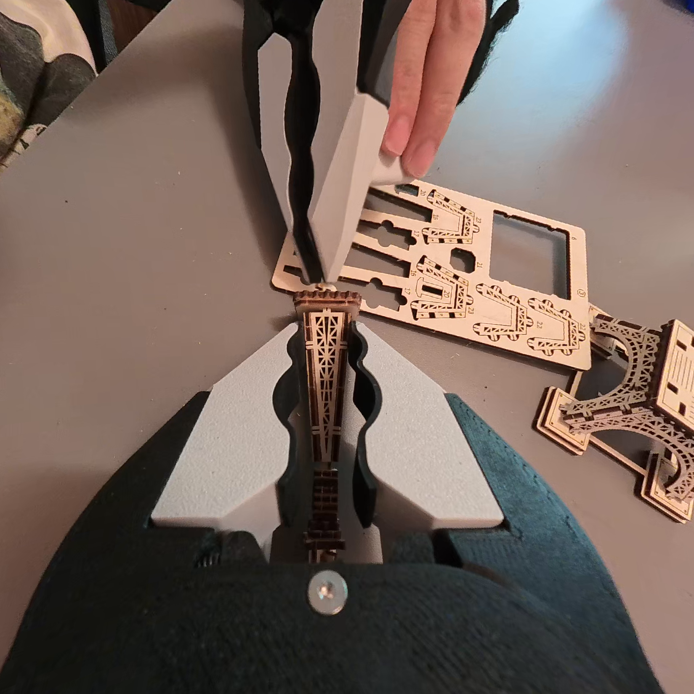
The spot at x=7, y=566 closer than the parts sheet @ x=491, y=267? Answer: Yes
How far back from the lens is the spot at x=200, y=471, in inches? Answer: 2.7 inches
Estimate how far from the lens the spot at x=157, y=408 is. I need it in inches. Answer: 5.2 inches
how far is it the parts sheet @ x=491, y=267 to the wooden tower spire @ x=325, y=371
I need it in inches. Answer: 4.8 inches
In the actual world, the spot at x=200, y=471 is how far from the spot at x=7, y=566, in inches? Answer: 4.0 inches
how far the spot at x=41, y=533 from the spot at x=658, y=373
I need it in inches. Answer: 9.7 inches
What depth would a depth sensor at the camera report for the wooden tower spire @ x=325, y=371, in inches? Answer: 5.3 inches
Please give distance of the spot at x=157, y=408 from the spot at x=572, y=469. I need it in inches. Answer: 7.5 inches
